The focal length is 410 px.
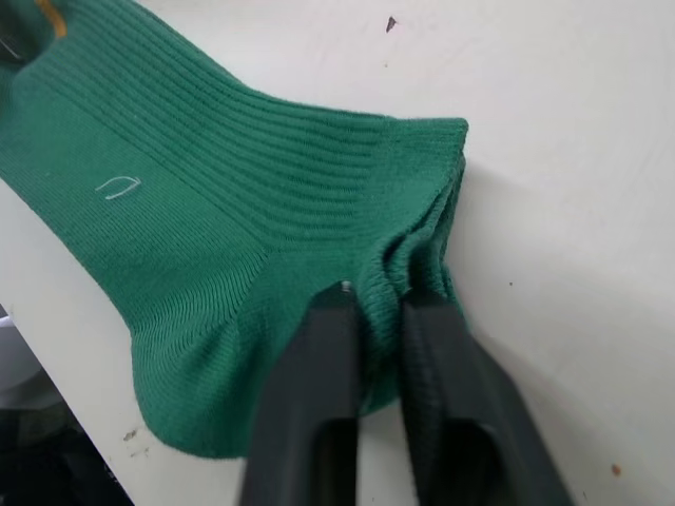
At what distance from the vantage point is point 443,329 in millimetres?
70

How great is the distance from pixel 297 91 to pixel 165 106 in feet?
0.163

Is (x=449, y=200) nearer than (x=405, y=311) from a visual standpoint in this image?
No

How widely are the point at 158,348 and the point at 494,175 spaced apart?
10.5cm

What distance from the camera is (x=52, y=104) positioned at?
16.4 cm

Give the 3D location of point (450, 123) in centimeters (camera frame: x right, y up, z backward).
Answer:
(3.0, 3.4, -10.9)

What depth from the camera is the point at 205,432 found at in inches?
3.81

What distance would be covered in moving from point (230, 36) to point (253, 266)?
0.100 m

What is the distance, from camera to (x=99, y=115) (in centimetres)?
15.7

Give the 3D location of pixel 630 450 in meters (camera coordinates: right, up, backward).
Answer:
(0.065, -0.044, -0.090)

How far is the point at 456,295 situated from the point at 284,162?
0.066 m

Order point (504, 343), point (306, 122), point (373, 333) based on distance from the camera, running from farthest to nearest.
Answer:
point (306, 122), point (504, 343), point (373, 333)

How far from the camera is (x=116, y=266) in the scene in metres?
0.129

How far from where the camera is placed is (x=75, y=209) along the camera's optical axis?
5.59 inches

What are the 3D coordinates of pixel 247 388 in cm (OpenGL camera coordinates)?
(-2.2, -3.3, -9.9)

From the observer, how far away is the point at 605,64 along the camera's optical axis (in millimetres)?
123

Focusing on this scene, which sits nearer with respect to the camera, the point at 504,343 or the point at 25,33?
the point at 504,343

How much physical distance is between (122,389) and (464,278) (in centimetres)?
10.3

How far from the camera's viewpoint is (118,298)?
0.415 ft

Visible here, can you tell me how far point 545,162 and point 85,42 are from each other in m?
0.178

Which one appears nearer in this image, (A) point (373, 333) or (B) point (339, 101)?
(A) point (373, 333)

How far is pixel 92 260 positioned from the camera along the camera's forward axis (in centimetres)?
13.2

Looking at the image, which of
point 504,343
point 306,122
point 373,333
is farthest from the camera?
point 306,122
